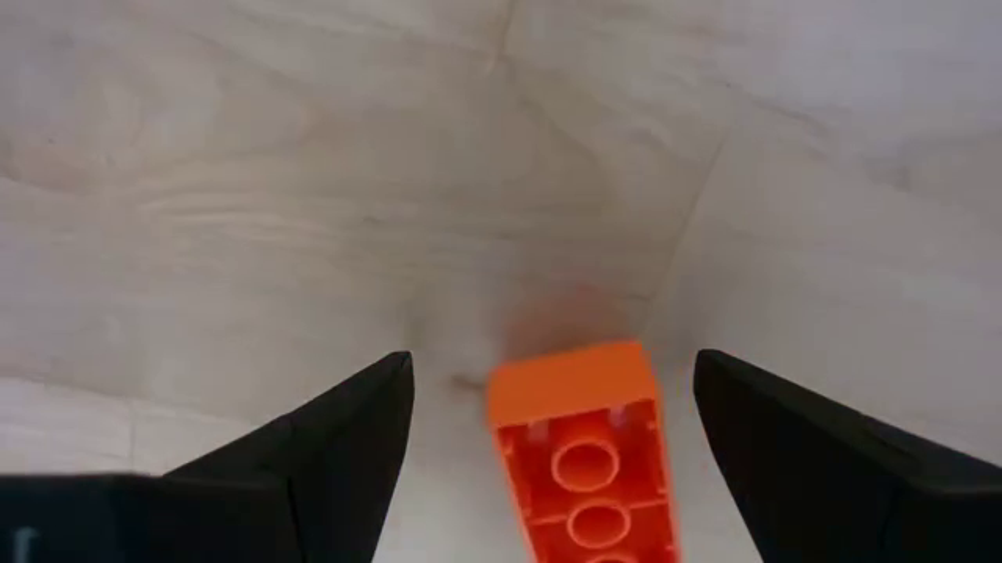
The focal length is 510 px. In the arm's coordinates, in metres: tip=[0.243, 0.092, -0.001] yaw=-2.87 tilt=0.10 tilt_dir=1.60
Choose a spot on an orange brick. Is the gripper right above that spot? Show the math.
Orange brick: pixel (583, 446)
Spot straight below the gripper: (550, 372)
Error right in the image ≈ 0.005 m
Error up in the image ≈ -0.007 m
Image right, in the arm's axes = (cos(yaw), sin(yaw)) = (cos(-2.87), sin(-2.87)) = (-0.963, -0.268)
Image up, in the arm's axes = (-sin(yaw), cos(yaw)) = (0.268, -0.963)
Move = error right × image right + error up × image up = 0.005 × (-0.963, -0.268) + (-0.007) × (0.268, -0.963) = (-0.007, 0.005) m
Goal = tip + move = (0.243, 0.092) + (-0.007, 0.005) = (0.236, 0.097) m
Distance to move = √((-0.007)² + 0.005²) = 0.009 m
Lined up (within 0.02 m)? 0.009 < 0.02, so yes
